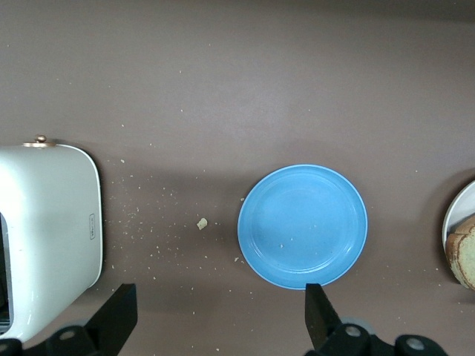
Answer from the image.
**If a pointer moved straight across the picture from right to left, would it pass the bread slice at (461, 241) before the toaster at (50, 188)?**
Yes

**If this photo were flipped top-to-bottom, would the toaster at (50, 188) be to the left or right of the bread slice at (461, 241)?**
Left

